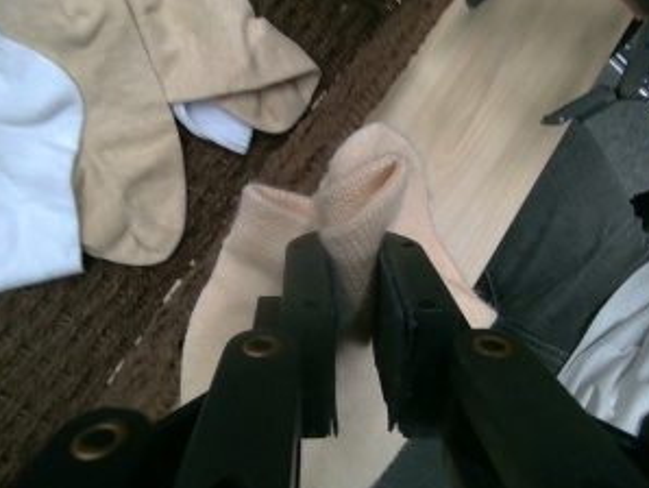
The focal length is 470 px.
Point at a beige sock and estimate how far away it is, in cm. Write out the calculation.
Pixel: (225, 62)
Edge pixels: (164, 90), (249, 10)
Apparent size = sqrt((249 - 164)^2 + (90 - 10)^2) = 117 px
True size: about 6.4 cm
Depth = focal length * true size / apparent size = 470 * 6.4 / 117 = 25.7 cm
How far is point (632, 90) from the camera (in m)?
0.267
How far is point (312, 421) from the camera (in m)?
0.077
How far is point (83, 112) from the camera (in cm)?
24.9
